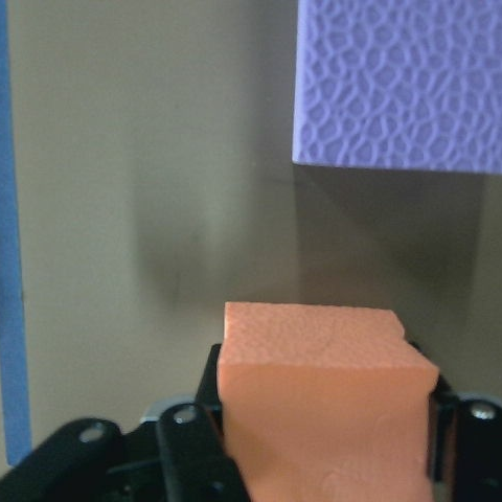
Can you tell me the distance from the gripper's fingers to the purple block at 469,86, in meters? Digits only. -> 0.098
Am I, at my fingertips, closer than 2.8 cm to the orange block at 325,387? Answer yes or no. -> No
